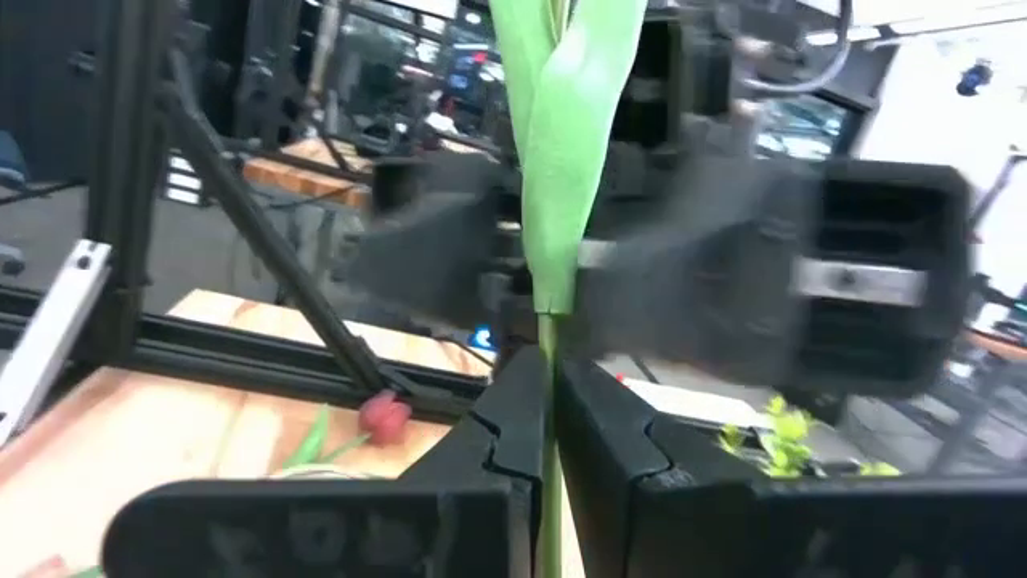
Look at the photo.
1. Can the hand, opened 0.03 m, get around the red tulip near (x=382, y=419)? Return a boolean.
False
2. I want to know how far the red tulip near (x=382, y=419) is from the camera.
Roughly 0.432 m.
